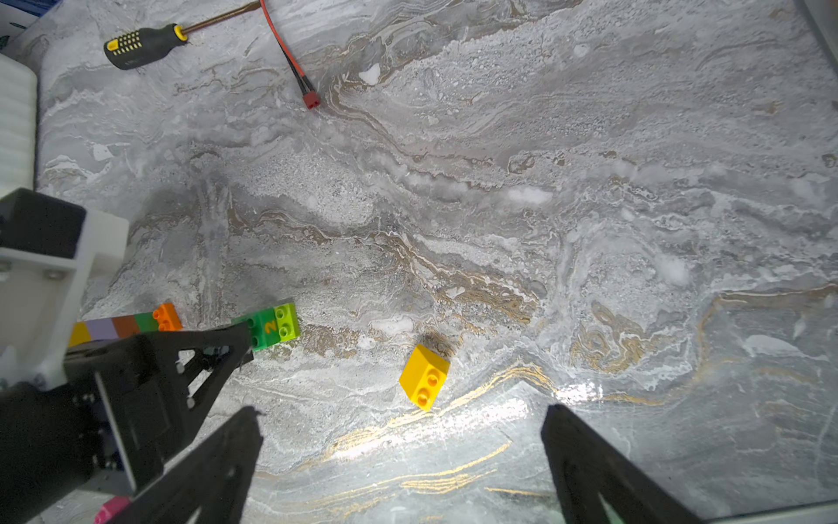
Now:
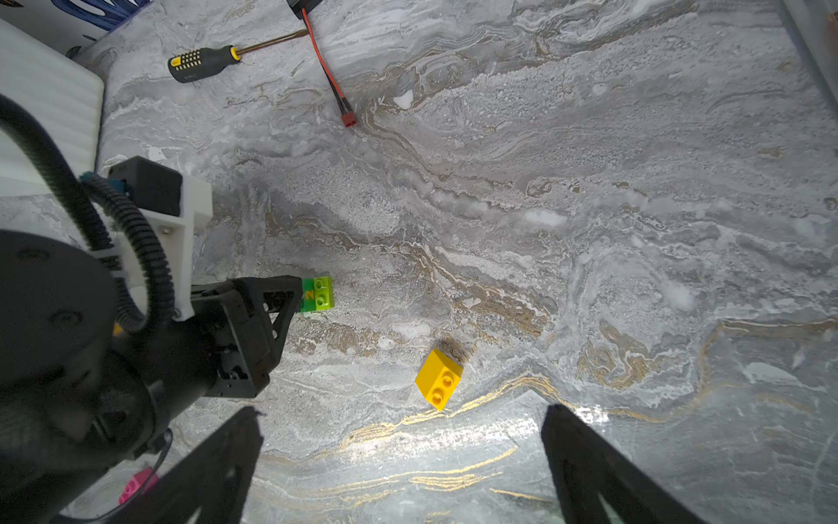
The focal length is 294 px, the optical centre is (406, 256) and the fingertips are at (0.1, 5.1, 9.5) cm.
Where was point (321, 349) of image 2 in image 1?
[298, 353]
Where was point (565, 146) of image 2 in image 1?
[547, 116]
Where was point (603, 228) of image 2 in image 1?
[591, 202]
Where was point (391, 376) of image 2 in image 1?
[374, 377]
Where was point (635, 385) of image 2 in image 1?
[631, 368]
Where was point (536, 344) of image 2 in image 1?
[525, 332]
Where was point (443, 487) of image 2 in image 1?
[435, 489]
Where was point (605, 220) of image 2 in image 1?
[593, 194]
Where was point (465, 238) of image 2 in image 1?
[445, 223]
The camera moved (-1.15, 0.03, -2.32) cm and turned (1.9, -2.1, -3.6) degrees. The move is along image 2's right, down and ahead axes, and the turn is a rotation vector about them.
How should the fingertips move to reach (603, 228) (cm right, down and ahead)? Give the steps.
Same point in image 1: (591, 202)
Lens distortion: small
With the camera's turn undone = (591, 202) rotated by (-1.9, 2.1, 3.6) degrees = (608, 223)
Disparity in x = 608 - 603 = 5 px, too small to triangulate
Depth ≈ 24.9 cm
Right of the camera ≈ 16.8 cm
Down from the camera ≈ -2.2 cm
Offset = (right, down, depth) - fingertips = (16.8, -2.2, 24.9) - (0.1, 5.1, 9.5) = (16.7, -7.3, 15.4) cm
Between the fingers? no
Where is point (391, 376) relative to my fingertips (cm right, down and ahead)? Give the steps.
Same point in image 1: (374, 377)
Lens distortion: small
With the camera's turn undone = (374, 377) rotated by (-1.9, 2.1, 3.6) degrees = (377, 386)
Disparity in x = 377 - 391 = -14 px
Pixels from centre = 377 - 406 = -29 px
Depth = (focal length · move right - pixels from centre · move ahead) / disparity = (294 · (-1.15) - (-29) · (-2.32)) / (-14) = (-338.1 - 67.28) / (-14) = -405.38 / (-14) = 29.0 cm
Right of the camera ≈ -1.4 cm
Down from the camera ≈ 11.0 cm
Offset = (right, down, depth) - fingertips = (-1.4, 11.0, 29.0) - (0.1, 5.1, 9.5) = (-1.5, 5.9, 19.5) cm
Between the fingers? no
